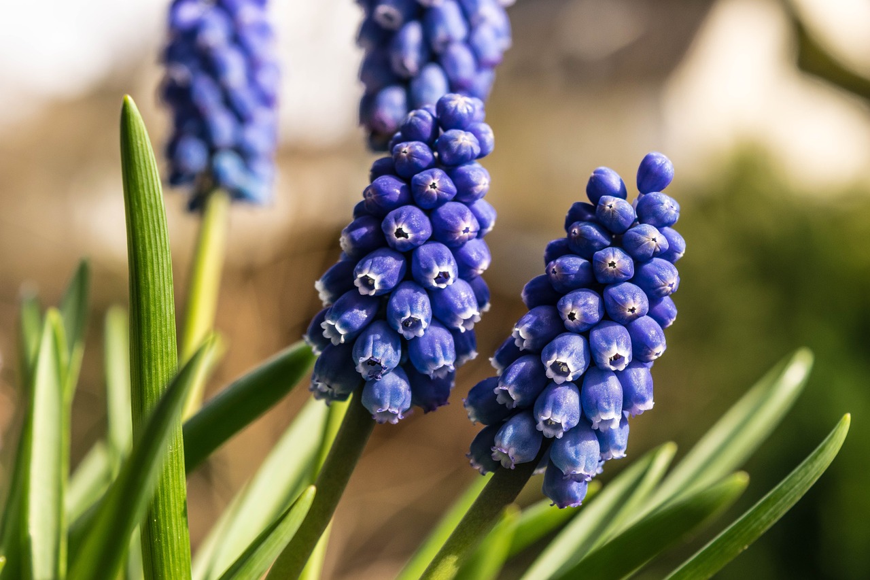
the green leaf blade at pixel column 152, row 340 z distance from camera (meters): 0.11
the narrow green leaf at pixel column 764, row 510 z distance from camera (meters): 0.11
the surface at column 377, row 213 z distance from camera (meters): 0.12
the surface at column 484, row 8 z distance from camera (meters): 0.16
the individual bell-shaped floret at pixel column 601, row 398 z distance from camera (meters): 0.11
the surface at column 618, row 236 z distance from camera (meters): 0.11
